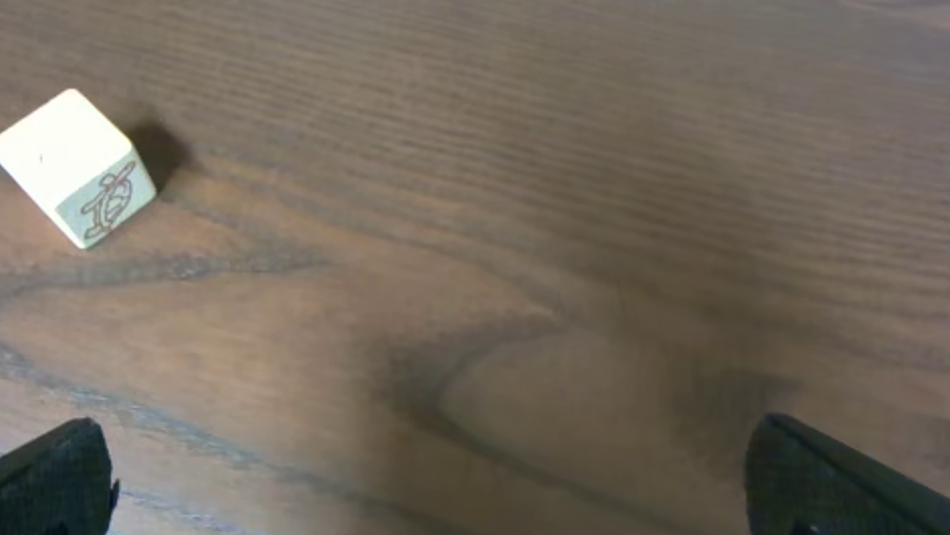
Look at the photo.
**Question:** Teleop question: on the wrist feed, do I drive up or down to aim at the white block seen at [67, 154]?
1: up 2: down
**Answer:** 1

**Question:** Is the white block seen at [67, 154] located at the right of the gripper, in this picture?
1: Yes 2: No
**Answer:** 2

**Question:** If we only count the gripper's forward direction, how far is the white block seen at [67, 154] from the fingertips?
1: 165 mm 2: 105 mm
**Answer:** 2

